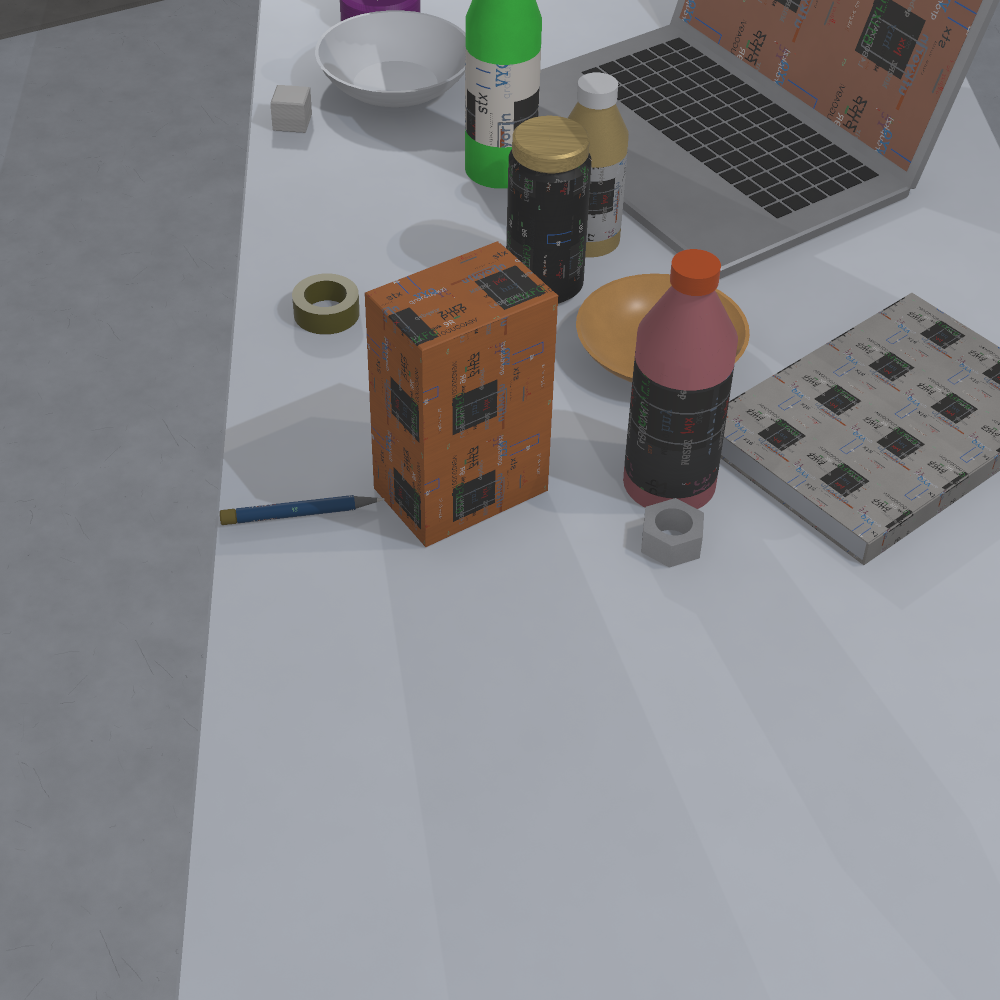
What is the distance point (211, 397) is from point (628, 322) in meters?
1.132

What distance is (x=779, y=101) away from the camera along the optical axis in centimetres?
149.1

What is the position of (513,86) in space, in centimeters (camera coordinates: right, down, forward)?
(1.1, -32.5, 134.4)

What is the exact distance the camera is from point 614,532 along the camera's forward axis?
1132 millimetres

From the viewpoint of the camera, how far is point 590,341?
124.7cm

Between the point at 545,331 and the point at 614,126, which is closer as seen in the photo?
the point at 545,331

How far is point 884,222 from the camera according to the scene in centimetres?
138.6

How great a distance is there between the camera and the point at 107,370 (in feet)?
7.671

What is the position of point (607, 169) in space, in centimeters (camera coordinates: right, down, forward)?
(8.1, -25.0, 129.0)

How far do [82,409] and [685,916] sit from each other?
1545mm

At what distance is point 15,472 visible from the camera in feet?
7.195

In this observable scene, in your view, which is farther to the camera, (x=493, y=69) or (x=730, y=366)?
(x=493, y=69)

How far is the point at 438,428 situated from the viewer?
3.450 feet

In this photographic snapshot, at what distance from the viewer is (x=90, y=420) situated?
2.266 meters

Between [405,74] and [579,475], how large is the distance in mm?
527

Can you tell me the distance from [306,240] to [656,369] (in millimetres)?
403

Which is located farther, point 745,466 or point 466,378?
point 745,466
